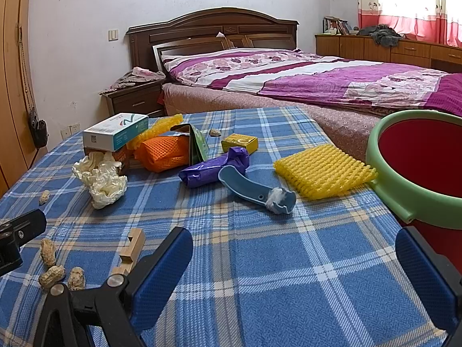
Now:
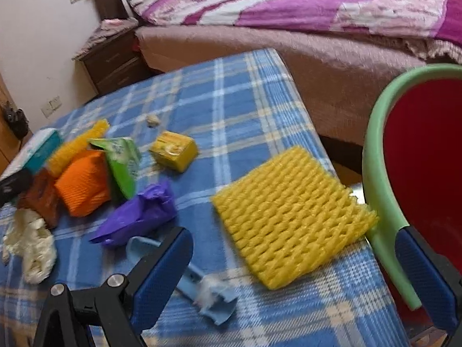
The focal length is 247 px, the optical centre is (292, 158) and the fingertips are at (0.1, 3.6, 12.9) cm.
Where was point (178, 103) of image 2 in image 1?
[234, 126]
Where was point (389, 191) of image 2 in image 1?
[384, 162]
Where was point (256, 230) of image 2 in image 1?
[304, 172]
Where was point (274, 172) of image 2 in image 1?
[311, 153]
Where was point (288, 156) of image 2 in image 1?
[319, 148]
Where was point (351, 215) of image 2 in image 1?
[360, 169]
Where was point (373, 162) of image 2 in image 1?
[373, 151]
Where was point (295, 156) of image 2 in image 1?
[324, 148]
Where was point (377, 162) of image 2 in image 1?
[376, 151]
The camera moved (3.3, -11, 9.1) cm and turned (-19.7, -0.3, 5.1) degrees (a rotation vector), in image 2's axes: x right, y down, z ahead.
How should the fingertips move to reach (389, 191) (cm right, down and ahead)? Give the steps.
In image 1: (384, 162)
Lens distortion: small
With the camera's turn undone = (384, 162) rotated by (19.7, 0.3, -5.1) degrees = (387, 65)
Parallax in y = 65 − 191 = -126 px
Pixels from centre = 65 − 158 = -93 px
Depth = (focal length × move down − pixels from centre × move ahead) ÷ parallax = (247 × (-11) − (-93) × 9.1) ÷ (-126) = (-2717 − (-846.3)) ÷ (-126) = -1870.7 ÷ (-126) = 14.8 cm
Right of the camera ≈ 6.1 cm
Down from the camera ≈ 2.1 cm
From the fingertips = (right, down, depth) − fingertips = (6.1, 2.1, 14.8) − (0.1, 3.6, 12.9) = (6.0, -1.5, 1.9) cm
Between the fingers? no
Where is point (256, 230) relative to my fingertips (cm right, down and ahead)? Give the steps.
In image 1: (304, 172)
Lens distortion: small
With the camera's turn undone = (304, 172) rotated by (19.7, 0.3, -5.1) degrees = (303, 84)
Parallax in y = 84 − 230 = -146 px
Pixels from centre = 84 − 158 = -74 px
Depth = (focal length × move down − pixels from centre × move ahead) ÷ parallax = (247 × (-11) − (-74) × 9.1) ÷ (-146) = (-2717 − (-673.4)) ÷ (-146) = -2043.6 ÷ (-146) = 14.0 cm
Right of the camera ≈ -2.1 cm
Down from the camera ≈ 4.3 cm
From the fingertips = (right, down, depth) − fingertips = (-2.1, 4.3, 14.0) − (0.1, 3.6, 12.9) = (-2.2, 0.7, 1.1) cm
Between the fingers? maybe
